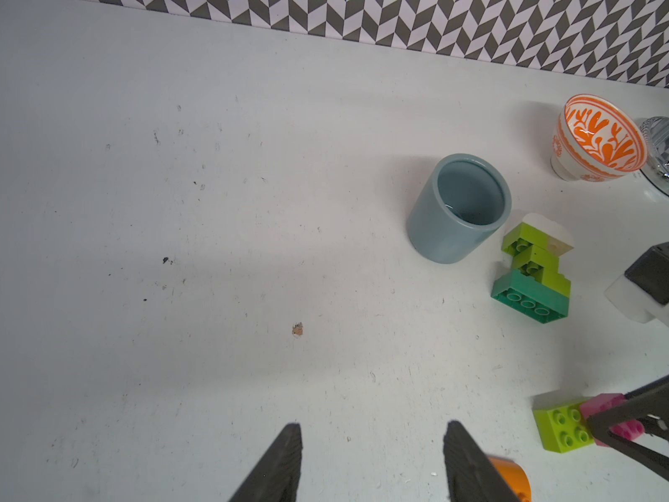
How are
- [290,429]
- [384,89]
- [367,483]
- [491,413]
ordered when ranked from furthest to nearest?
[384,89] > [491,413] > [367,483] > [290,429]

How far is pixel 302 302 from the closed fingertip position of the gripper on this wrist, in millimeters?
173

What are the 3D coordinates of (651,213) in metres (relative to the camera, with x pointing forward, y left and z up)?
(0.365, -0.456, 0.053)

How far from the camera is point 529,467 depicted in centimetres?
22.1

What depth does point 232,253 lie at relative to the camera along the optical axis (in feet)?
0.892

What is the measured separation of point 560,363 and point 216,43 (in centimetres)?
53.5

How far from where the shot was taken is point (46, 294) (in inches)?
9.50

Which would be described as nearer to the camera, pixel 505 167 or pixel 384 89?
pixel 505 167

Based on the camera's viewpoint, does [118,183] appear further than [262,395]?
Yes

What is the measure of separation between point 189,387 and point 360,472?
0.484 ft

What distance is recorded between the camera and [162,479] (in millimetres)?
199

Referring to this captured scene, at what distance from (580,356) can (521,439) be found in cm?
11.4

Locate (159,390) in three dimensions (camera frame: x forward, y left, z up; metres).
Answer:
(0.221, 0.133, -0.101)

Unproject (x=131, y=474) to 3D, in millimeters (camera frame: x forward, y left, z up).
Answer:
(198, 141, -146)

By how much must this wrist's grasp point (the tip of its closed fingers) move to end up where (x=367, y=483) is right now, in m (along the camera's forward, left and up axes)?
(0.115, -0.016, -0.114)

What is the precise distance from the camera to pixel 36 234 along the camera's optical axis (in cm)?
26.1

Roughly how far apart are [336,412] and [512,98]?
492mm

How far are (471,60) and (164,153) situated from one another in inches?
18.38

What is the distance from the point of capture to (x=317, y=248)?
0.283 meters

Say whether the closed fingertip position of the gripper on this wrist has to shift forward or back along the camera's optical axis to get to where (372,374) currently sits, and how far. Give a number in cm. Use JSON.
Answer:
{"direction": "forward", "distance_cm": 14.9}

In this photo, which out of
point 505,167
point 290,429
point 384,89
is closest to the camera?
point 290,429

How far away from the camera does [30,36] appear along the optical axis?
0.353 m

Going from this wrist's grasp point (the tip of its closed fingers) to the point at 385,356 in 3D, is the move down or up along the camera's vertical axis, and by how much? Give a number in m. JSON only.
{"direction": "down", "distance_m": 0.034}

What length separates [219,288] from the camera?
0.257 meters

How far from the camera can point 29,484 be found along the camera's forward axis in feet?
0.631

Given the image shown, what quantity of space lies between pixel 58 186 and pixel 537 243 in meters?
0.465

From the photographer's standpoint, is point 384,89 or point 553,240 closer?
point 553,240
